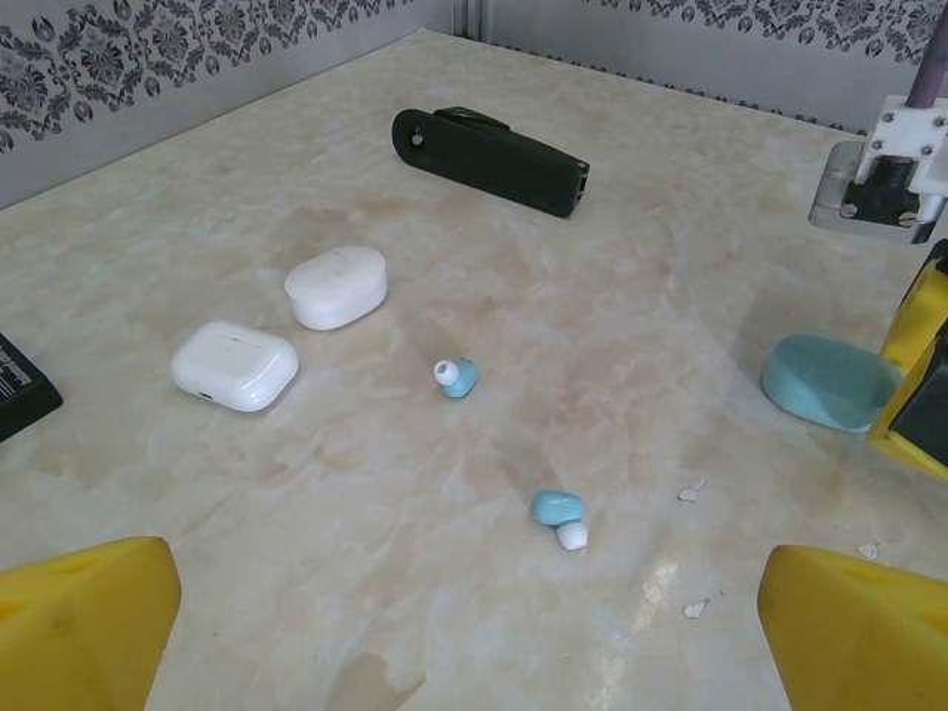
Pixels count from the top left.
Where would the black clip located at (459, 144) be in the camera's coordinate system (x right, y forward, z up)? Give x, y, z in millimeters. (-3, 427, 158)
